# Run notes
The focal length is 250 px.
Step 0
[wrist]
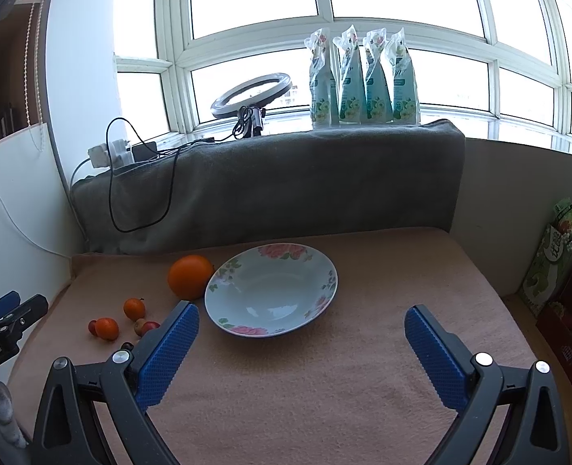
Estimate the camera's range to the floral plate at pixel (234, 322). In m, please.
0.286 m.
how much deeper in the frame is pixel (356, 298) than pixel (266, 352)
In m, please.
Around 0.050 m deeper.
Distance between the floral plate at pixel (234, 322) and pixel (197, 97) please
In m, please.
Roughly 1.145 m.
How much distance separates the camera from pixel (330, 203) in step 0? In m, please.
0.399 m.
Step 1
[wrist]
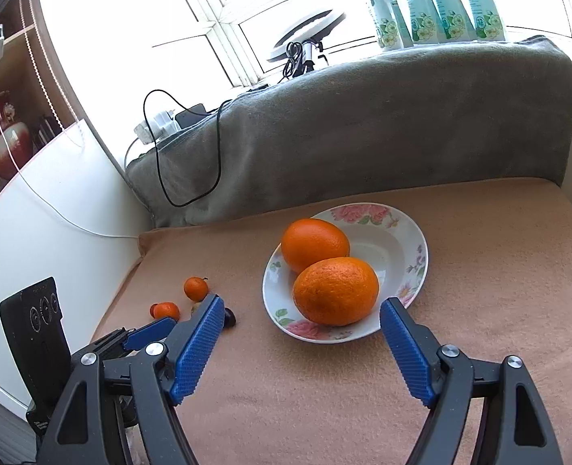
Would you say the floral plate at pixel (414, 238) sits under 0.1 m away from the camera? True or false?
False.
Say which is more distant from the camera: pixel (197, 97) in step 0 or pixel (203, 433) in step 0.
I think pixel (197, 97) in step 0.
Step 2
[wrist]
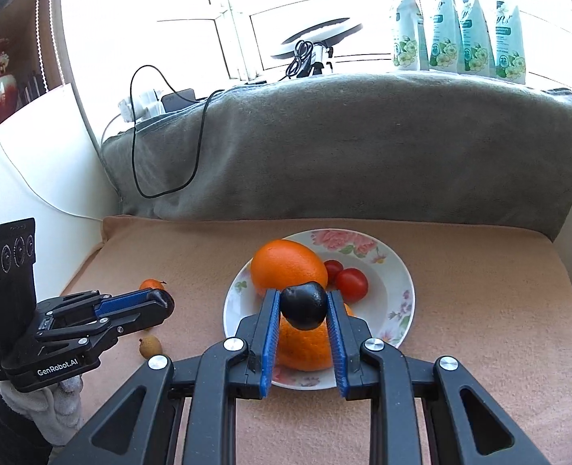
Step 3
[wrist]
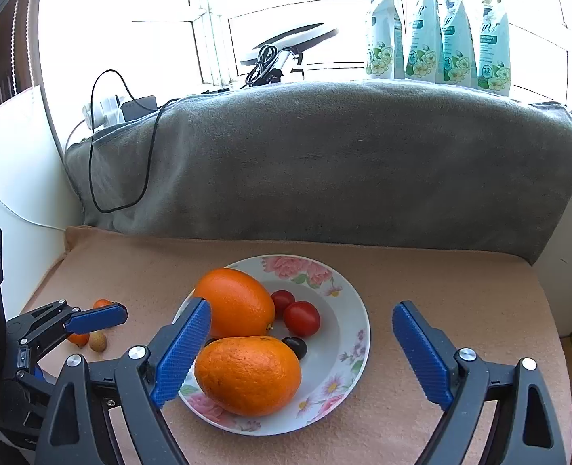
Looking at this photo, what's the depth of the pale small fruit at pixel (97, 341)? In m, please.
Around 0.213 m.
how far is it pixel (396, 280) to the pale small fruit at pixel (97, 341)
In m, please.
Around 0.350 m.
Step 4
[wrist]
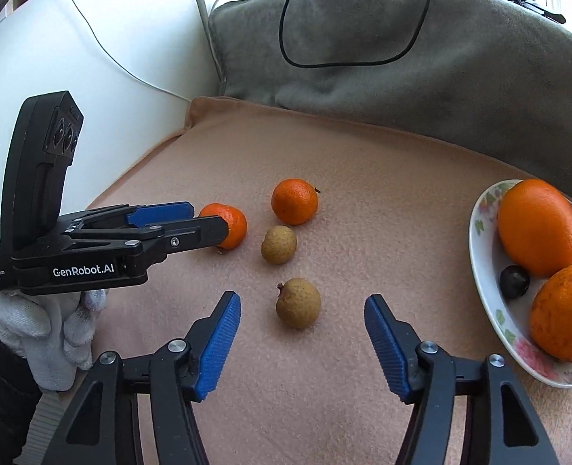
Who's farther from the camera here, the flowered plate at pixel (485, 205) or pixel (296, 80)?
pixel (296, 80)
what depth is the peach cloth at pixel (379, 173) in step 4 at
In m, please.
It's roughly 0.221 m from the lens.
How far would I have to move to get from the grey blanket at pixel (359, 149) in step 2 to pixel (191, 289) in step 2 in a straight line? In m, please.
Just about 0.264 m.
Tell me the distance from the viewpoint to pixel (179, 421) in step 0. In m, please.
Close to 0.185 m.
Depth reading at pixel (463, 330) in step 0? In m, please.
Roughly 0.223 m from the viewpoint.
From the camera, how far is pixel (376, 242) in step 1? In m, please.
Maybe 0.270 m.
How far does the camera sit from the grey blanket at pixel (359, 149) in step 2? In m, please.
0.240 m or so.
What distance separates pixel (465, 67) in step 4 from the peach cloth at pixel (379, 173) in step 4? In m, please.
It's about 0.138 m.
